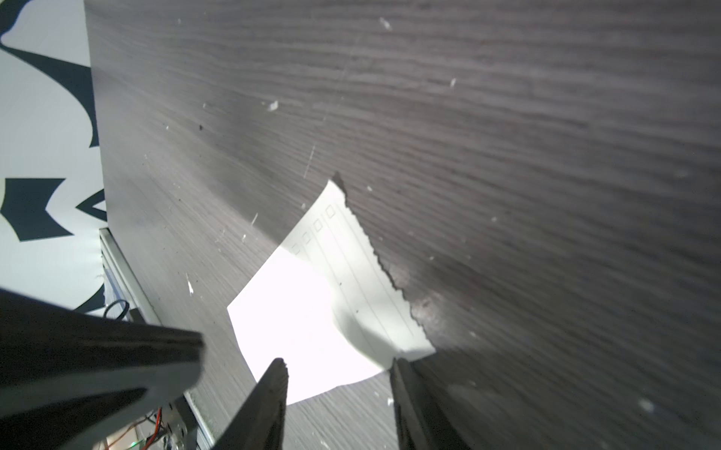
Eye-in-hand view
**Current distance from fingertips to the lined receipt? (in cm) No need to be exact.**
3

